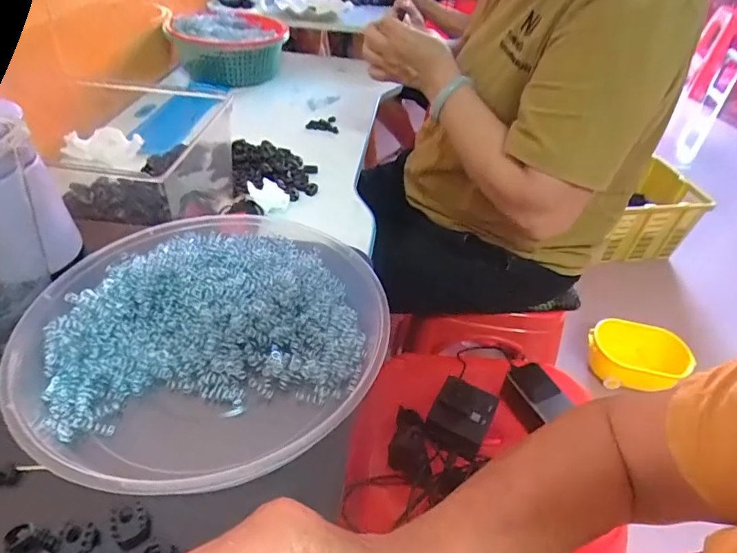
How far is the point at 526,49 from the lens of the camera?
57.9 centimetres

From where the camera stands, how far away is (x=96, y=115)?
0.810 meters

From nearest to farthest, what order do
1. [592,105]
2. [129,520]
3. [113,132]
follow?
[129,520] < [592,105] < [113,132]

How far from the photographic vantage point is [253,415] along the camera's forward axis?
1.046ft

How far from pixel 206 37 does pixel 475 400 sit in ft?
2.709

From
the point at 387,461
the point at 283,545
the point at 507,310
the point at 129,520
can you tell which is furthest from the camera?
the point at 507,310

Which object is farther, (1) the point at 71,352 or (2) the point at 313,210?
(2) the point at 313,210

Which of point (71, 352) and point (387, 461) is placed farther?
point (387, 461)

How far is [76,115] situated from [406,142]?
1129 millimetres

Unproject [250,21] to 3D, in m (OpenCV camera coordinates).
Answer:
(-0.257, -0.557, 1.052)

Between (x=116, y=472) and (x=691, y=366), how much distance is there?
133.5cm

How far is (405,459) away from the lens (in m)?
0.559

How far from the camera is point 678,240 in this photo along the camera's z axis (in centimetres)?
166.7

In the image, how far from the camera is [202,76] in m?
0.979

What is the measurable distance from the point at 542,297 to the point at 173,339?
62.2 centimetres

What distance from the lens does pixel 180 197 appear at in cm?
62.8

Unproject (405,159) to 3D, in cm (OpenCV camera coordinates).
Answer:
(6.6, -20.9, 86.0)

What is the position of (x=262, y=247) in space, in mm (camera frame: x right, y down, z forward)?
(-88, -24, 400)

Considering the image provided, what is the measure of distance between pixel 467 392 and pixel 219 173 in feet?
1.476

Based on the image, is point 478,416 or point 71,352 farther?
point 478,416

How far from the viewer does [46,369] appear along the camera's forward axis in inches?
12.45

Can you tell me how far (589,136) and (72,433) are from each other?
0.558 meters

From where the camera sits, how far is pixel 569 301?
2.671 ft
